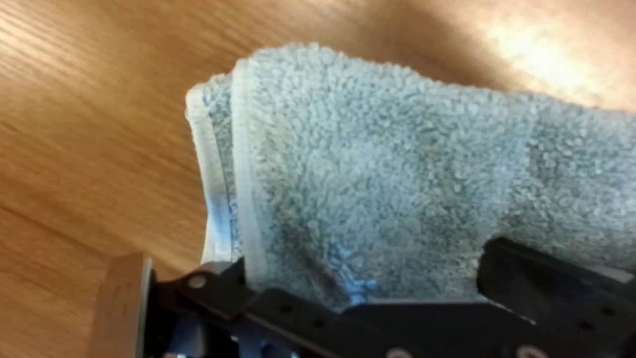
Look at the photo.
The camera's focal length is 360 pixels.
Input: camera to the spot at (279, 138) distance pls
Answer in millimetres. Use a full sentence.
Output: The camera sees the spot at (279, 138) at a depth of 115 mm.
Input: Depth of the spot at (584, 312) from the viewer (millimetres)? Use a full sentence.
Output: Along the camera's viewing axis, the spot at (584, 312) is 81 mm out.
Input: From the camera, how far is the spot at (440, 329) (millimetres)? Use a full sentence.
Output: From the lens, the spot at (440, 329) is about 84 mm away.
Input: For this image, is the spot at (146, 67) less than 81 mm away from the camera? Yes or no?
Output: no
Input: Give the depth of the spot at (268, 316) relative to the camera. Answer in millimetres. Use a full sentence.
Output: The depth of the spot at (268, 316) is 83 mm.
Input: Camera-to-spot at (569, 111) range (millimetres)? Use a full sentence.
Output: The spot at (569, 111) is at a depth of 112 mm.
